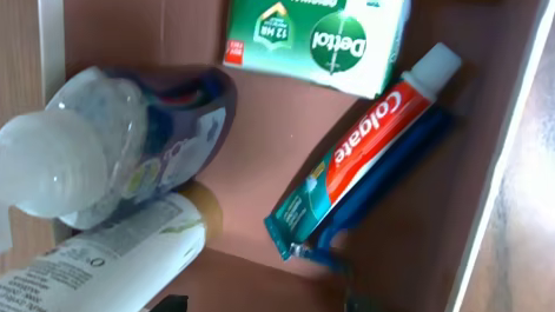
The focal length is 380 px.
Is the gap between the camera and the spot at pixel 481,206 smaller than 6 cm? Write 1 for yes and 0 for no. Answer: 0
Tell me how far into the scene the spot at pixel 325,124 sits, measured from the camera. Roughly is fine. Answer: 23 cm
Determine whether the spot at pixel 50,163 is positioned farther from the camera than the spot at pixel 341,130. Write 1 for yes and 0 for no. Answer: 0
i need the depth for the spot at pixel 281,88
Roughly is fine. Answer: 23 cm
distance from camera to the spot at pixel 139,284? Roughly is fine. Answer: 17 cm
Range to the spot at pixel 410,186? Roughly is fine. Answer: 22 cm
